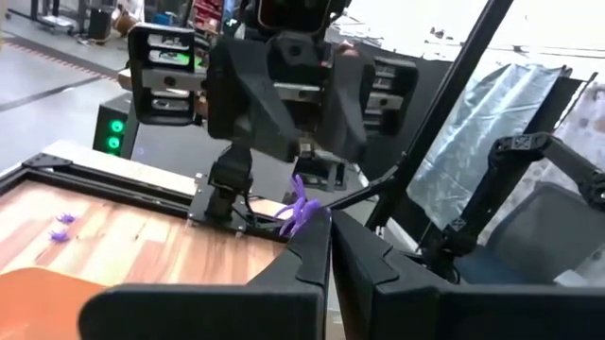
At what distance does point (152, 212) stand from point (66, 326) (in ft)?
0.95

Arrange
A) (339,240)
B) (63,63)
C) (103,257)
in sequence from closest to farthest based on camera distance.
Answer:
(339,240) < (103,257) < (63,63)

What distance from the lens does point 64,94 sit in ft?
9.92

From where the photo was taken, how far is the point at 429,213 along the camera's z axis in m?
2.62

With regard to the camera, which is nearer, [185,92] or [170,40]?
[170,40]

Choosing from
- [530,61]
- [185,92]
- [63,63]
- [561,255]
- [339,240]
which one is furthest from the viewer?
[63,63]

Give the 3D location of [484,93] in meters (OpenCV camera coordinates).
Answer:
(1.480, -0.646, 2.495)

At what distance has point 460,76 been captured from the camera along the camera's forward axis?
1.996 feet

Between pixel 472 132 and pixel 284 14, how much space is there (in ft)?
8.75

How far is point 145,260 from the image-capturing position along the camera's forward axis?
0.52 meters

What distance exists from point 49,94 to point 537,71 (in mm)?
4133

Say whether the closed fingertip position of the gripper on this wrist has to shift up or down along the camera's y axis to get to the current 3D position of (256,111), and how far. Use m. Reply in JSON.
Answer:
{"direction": "up", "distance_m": 0.050}

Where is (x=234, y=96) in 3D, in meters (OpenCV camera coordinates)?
(-0.041, -0.045, 0.182)

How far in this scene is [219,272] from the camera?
0.56m

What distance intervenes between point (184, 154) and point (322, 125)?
58.68 inches

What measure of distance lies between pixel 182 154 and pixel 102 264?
113.7 centimetres

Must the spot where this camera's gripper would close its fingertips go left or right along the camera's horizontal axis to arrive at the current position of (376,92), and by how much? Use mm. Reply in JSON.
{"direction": "right", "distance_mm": 44}

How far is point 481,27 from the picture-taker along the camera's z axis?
0.57 m

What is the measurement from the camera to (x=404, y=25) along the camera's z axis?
14.318 ft

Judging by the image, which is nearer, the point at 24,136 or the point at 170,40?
the point at 170,40

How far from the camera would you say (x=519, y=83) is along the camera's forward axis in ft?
7.22

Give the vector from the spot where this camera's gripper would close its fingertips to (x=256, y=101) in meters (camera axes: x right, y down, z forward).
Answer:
(-0.034, -0.055, 0.045)

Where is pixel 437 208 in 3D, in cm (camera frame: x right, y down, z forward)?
(110.6, 29.8, 254.1)

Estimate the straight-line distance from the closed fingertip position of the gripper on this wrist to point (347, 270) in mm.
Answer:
32

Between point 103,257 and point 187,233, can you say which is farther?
point 187,233

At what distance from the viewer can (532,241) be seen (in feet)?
5.82

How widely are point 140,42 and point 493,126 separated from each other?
261.3 cm
